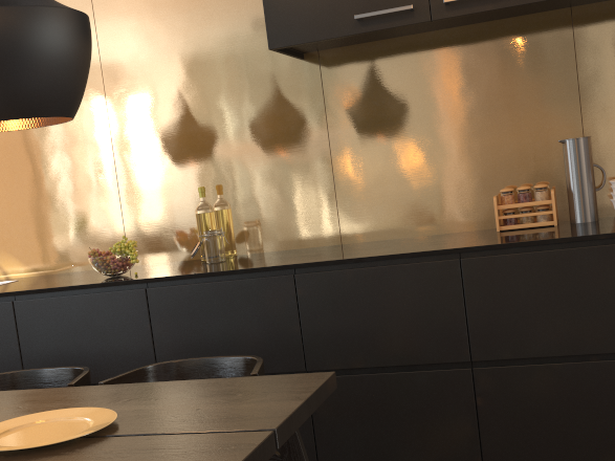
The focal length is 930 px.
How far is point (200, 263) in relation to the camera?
13.5ft

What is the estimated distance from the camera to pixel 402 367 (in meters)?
3.48

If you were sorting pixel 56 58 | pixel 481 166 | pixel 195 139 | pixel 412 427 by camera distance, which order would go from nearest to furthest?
1. pixel 56 58
2. pixel 412 427
3. pixel 481 166
4. pixel 195 139

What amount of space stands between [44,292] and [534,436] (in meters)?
2.05

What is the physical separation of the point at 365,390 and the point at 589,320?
851mm

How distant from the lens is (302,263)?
3518 millimetres

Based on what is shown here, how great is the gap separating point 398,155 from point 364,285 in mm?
847

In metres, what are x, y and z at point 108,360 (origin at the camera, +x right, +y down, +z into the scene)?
(-0.82, 0.54, 3.78)

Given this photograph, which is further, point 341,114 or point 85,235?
point 85,235

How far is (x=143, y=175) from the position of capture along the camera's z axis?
14.5 ft

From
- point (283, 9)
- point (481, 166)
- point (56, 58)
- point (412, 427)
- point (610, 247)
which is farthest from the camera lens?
point (481, 166)

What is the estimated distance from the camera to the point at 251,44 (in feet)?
13.9

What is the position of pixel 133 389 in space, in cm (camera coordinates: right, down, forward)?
(-49, 45, 258)

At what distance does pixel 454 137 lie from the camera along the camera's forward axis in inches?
159

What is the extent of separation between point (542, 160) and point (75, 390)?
2.22 meters

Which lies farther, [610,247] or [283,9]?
[283,9]

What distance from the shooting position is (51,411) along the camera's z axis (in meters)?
2.35

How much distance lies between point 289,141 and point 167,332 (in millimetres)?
1082

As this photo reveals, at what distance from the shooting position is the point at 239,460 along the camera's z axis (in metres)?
1.79

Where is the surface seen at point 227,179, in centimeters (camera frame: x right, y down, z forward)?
(-37, -24, 432)

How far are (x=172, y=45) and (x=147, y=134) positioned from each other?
433mm

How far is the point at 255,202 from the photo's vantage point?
430 cm

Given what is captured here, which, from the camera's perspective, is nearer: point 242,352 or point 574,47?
point 242,352
